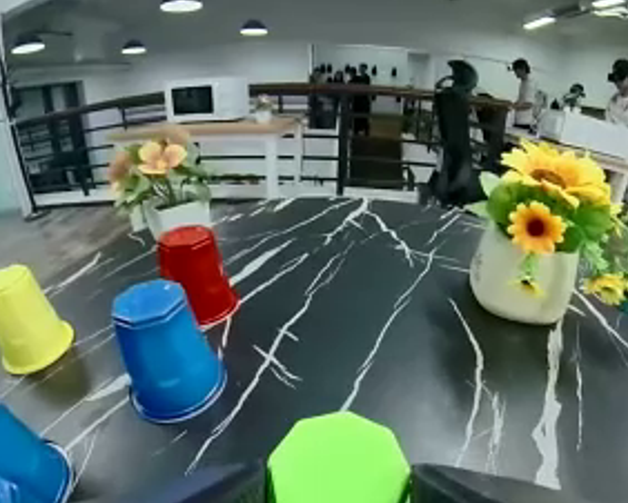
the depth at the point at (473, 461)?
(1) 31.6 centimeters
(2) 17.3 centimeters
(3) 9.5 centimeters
(2)
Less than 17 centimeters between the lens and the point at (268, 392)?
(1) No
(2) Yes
(1)
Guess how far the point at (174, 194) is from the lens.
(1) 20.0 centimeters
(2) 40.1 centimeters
(2)
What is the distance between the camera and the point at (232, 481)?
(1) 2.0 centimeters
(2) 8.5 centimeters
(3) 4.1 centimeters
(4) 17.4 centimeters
(2)
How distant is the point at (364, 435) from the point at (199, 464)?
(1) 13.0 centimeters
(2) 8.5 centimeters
(1)
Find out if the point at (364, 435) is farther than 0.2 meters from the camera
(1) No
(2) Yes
(1)
